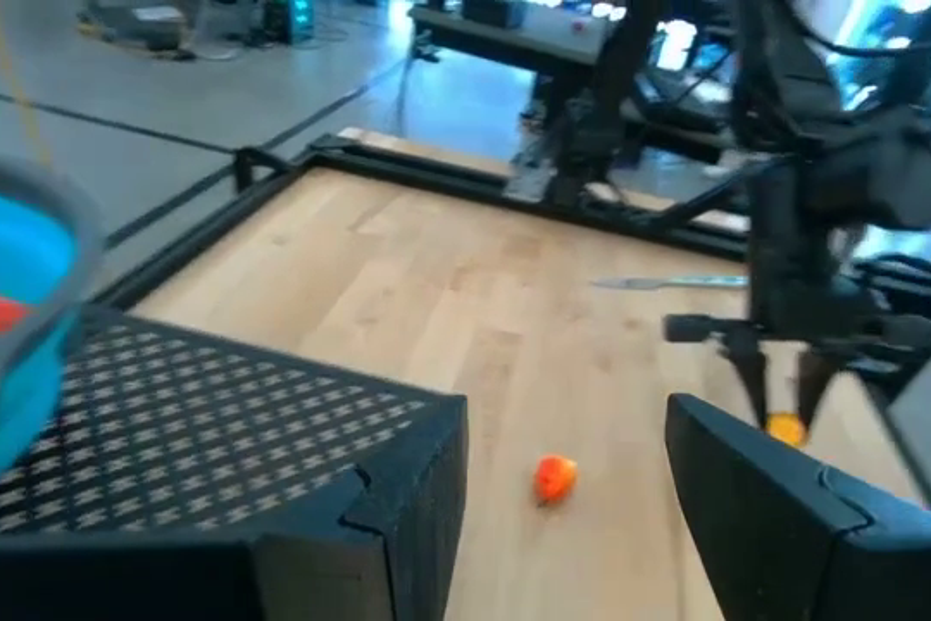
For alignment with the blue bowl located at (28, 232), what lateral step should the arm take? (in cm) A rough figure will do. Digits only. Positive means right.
-22
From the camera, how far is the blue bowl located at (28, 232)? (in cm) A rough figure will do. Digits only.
24
